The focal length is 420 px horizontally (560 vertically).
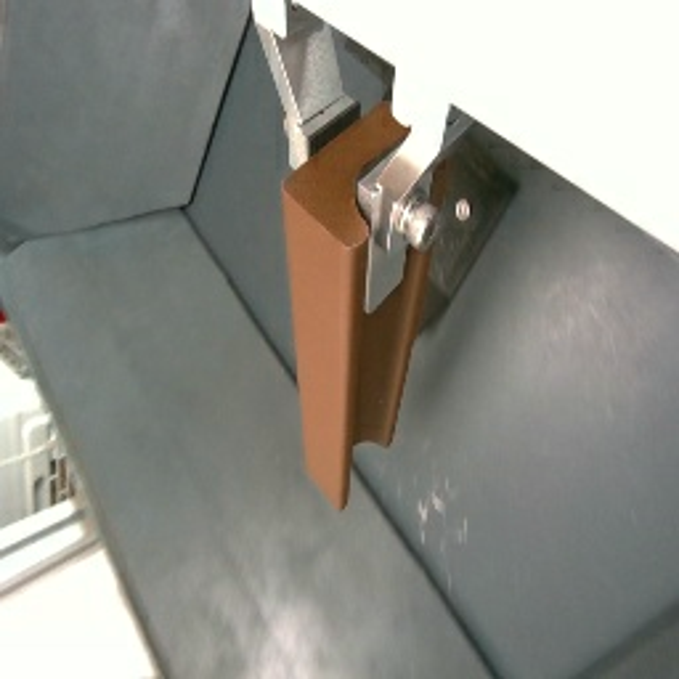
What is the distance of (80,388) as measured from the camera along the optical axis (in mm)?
424

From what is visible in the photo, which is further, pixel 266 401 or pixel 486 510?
pixel 266 401

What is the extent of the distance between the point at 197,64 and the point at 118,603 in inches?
16.95

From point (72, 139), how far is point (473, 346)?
0.45 meters

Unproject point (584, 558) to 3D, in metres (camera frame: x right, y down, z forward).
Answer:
(0.177, 0.115, 0.286)

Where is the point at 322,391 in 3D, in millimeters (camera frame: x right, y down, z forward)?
(-4, 16, 166)

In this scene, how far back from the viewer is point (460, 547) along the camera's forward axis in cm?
33.9

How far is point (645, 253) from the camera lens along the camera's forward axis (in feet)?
0.82

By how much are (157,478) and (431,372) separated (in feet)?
0.86

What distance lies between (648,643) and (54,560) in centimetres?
49.9

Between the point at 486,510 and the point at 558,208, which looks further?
the point at 486,510

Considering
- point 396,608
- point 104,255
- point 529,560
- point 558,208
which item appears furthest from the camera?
point 104,255

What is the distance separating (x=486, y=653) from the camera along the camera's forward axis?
13.18 inches

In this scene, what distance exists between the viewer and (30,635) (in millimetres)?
383

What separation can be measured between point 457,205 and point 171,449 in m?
0.31

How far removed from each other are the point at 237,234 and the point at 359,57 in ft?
0.73

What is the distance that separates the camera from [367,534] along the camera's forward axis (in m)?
0.36

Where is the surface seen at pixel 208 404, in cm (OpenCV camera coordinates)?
(-12.3, 4.9, 41.1)

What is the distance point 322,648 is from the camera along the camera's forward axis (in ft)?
1.10

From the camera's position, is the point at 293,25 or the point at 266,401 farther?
the point at 266,401

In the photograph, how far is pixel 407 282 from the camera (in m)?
0.16

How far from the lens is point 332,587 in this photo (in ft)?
1.15

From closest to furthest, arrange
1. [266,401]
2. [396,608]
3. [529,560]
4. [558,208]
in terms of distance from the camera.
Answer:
[558,208] < [529,560] < [396,608] < [266,401]
